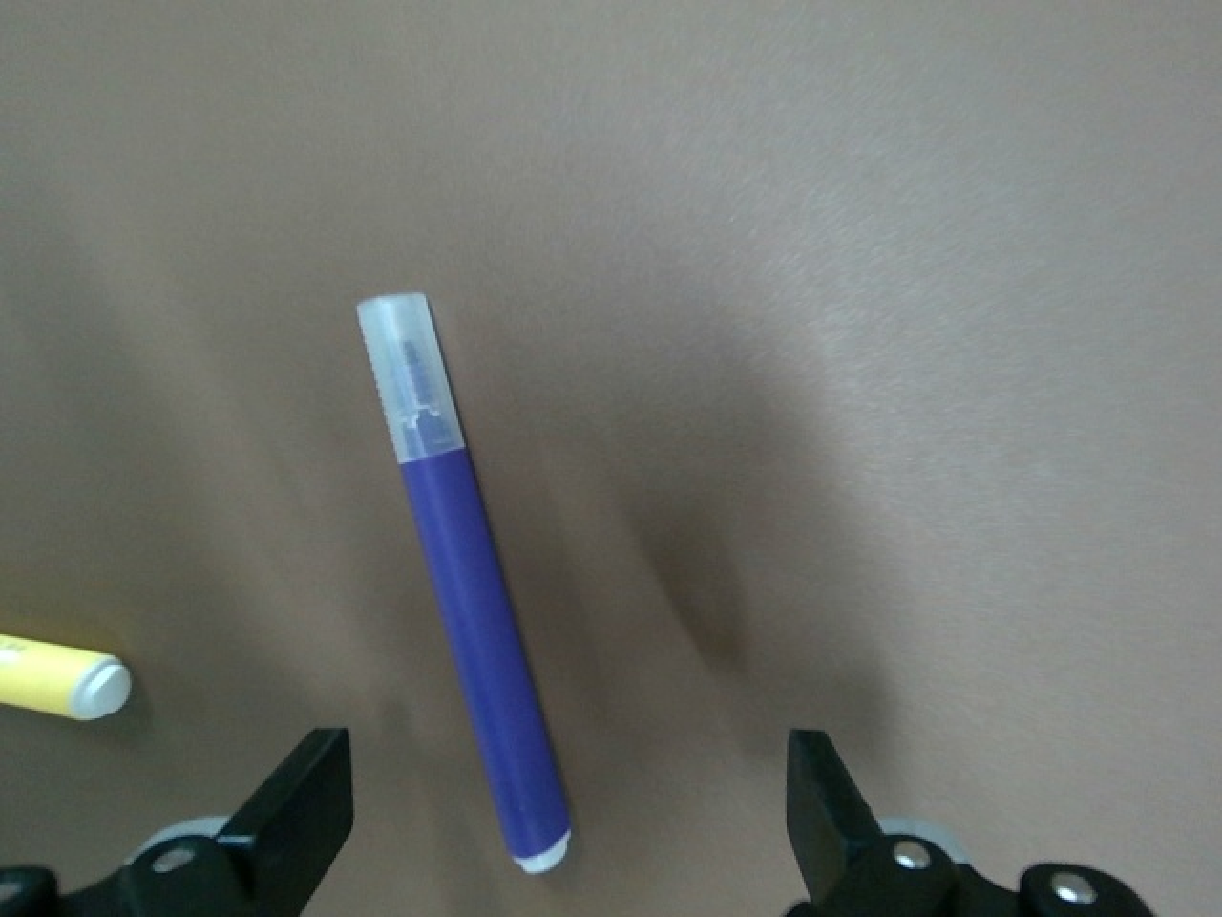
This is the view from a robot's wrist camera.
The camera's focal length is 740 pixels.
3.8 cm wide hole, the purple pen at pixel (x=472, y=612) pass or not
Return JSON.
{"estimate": true}
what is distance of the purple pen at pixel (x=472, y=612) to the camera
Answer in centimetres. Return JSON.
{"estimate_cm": 16.5}
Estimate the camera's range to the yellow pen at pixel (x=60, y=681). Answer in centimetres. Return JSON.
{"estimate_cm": 17.9}
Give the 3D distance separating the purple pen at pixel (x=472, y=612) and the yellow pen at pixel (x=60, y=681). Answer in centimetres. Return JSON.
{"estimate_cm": 10.7}
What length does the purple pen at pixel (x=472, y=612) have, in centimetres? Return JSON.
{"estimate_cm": 13.4}
